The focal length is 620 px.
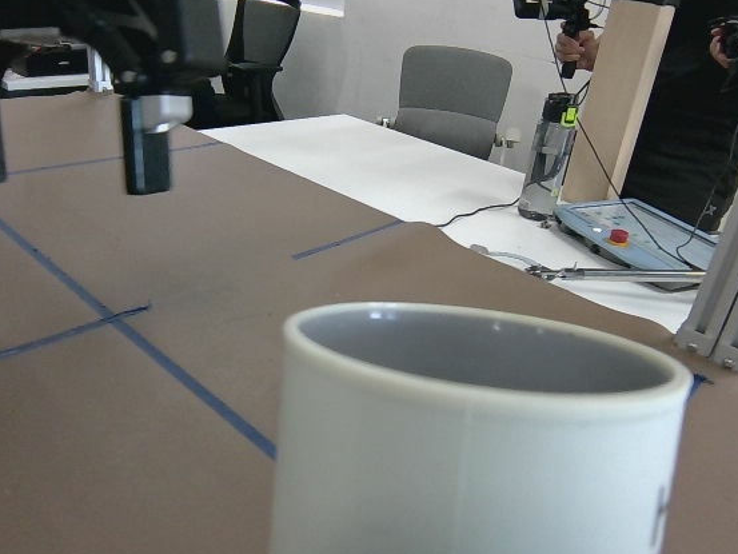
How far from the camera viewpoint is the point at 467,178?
138.3 cm

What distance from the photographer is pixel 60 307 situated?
1.818ft

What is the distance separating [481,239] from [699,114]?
0.647 m

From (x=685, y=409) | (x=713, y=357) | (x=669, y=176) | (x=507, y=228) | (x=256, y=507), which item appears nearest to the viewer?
(x=256, y=507)

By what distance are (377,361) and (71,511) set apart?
0.290m

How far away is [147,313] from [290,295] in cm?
13.3

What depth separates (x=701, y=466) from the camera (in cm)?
45.1

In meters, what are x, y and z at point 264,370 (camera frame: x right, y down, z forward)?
(-0.084, 0.076, 0.502)

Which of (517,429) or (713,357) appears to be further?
(713,357)

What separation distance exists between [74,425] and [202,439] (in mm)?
87

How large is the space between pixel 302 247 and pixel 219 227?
108mm

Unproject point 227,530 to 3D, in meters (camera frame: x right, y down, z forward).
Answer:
(-0.082, 0.147, 0.362)

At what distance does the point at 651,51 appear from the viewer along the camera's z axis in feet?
3.708

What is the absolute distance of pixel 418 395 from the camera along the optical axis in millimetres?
106

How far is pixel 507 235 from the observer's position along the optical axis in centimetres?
109.0

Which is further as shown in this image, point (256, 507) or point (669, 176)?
point (669, 176)

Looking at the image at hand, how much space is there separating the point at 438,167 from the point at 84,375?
1083 mm

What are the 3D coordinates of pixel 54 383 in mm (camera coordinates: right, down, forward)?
(-232, 79, 462)

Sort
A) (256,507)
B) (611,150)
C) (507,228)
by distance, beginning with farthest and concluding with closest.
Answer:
(611,150), (507,228), (256,507)

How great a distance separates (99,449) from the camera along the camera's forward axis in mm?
409

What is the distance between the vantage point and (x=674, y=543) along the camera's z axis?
0.385 m

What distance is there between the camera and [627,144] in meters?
1.219

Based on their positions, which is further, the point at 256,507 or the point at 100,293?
the point at 100,293
